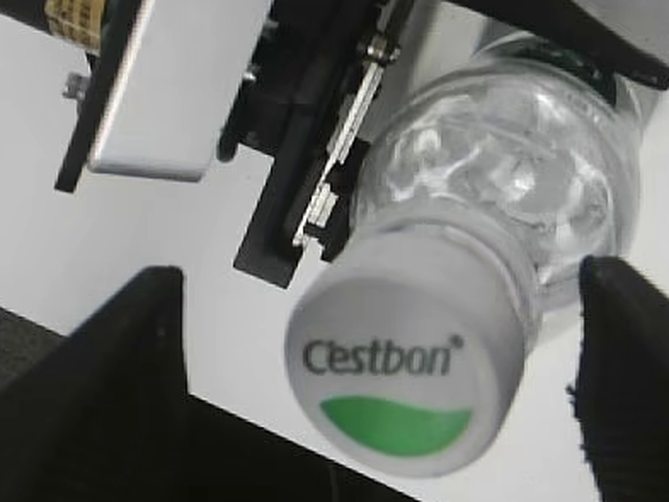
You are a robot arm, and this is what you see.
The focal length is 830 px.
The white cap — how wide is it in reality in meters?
About 0.03 m across.

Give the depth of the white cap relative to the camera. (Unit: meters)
I'd estimate 0.11 m.

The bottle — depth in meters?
Around 0.15 m.

